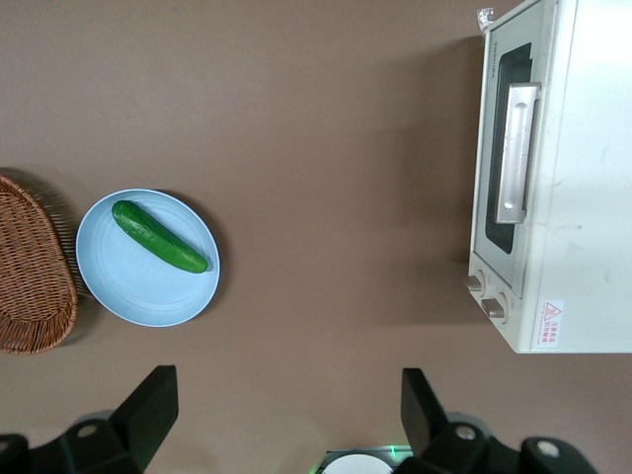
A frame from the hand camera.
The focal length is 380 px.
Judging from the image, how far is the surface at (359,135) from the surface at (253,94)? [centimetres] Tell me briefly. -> distance from the surface at (359,135) to the surface at (253,94) is roughly 16.2 centimetres
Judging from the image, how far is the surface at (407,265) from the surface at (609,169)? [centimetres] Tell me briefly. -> distance from the surface at (407,265) to the surface at (609,169) is roughly 30.3 centimetres
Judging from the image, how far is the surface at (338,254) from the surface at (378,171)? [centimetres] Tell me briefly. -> distance from the surface at (338,254) to the surface at (378,171) is roughly 14.1 centimetres
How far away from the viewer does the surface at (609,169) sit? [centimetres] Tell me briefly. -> Seen from the camera, the surface at (609,169) lies at a depth of 34.4 centimetres.
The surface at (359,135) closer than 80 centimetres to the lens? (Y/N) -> Y.
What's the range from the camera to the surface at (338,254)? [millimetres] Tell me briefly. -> Relative to the camera, the surface at (338,254) sits at a depth of 597 millimetres.
